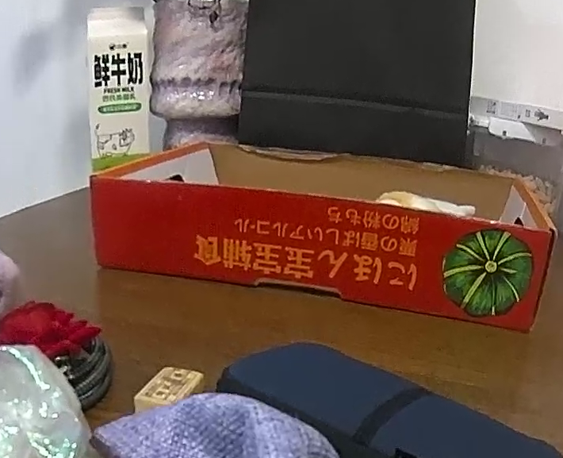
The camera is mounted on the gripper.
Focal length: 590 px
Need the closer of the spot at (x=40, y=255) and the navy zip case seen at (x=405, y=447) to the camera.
the navy zip case seen at (x=405, y=447)
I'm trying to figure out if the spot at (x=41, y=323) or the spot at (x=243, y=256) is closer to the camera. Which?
the spot at (x=41, y=323)
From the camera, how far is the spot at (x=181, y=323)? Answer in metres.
approx. 0.359 metres
